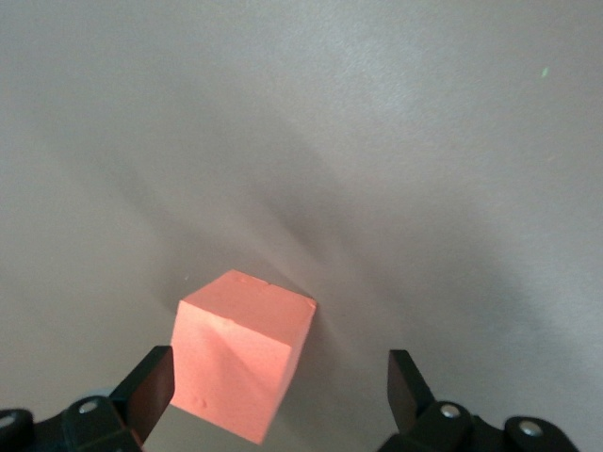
(1) Please estimate how far point <400, 304> lies from the salmon-red block at <240, 362>. Use mm. A rough figure will do. Answer in a sentence.
Solution: The estimated distance from the salmon-red block at <240, 362> to point <400, 304> is 99 millimetres.
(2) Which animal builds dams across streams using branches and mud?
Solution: The beaver
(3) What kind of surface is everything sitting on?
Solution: A plain, smooth grey surface
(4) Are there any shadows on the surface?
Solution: Yes, there are soft shadows on the surface.
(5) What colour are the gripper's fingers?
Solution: The gripper's fingers are black.
(6) What's the depth of the salmon-red block at <240, 362> in this frame? Use mm. A rough figure will do. Answer in a sentence.
Solution: The scene depth at the salmon-red block at <240, 362> is 178 millimetres.
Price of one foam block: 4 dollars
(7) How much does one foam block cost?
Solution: One foam block costs 4 dollars.
